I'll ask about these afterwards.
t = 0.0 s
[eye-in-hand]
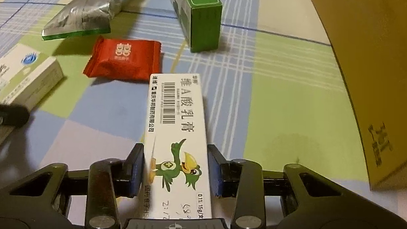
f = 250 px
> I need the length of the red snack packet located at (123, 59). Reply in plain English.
The span of the red snack packet located at (123, 59) along its longest direction is 0.066 m.
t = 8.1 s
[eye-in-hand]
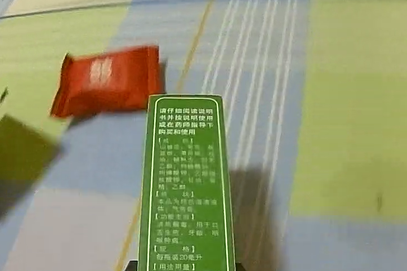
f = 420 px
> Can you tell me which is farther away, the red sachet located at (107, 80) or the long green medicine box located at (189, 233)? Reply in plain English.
Ranking the red sachet located at (107, 80) and the long green medicine box located at (189, 233) by depth, the farther comes out as the red sachet.
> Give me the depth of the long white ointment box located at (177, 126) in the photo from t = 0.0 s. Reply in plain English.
The camera is separated from the long white ointment box located at (177, 126) in the photo from t = 0.0 s by 0.143 m.
